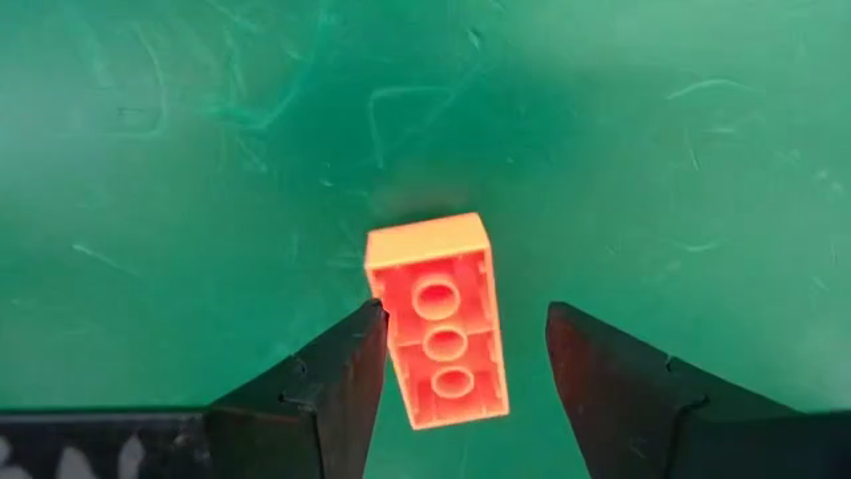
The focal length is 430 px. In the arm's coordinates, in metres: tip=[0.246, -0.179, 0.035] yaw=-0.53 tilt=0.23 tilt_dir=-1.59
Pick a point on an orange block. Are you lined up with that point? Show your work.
Orange block: at (436, 319)
Going straight down, the gripper lands at: (462, 296)
Gap right in the image ~ -0.008 m
Gap up in the image ~ -0.006 m
Image right, in the arm's axes = (cos(yaw), sin(yaw)) = (cos(-0.53), sin(-0.53)) = (0.863, -0.506)
Image up, in the arm's axes = (-sin(yaw), cos(yaw)) = (0.506, 0.863)
Move = gap right * image right + gap up * image up = -0.008 * (0.863, -0.506) + (-0.006) * (0.506, 0.863) = (-0.010, -0.001) m
Target = tip + move = (0.246, -0.179) + (-0.010, -0.001) = (0.236, -0.180) m
Length of the move = sqrt((-0.010)**2 + (-0.001)**2) = 0.010 m
Lined up (within 0.02 m)? 0.010 < 0.02, so yes
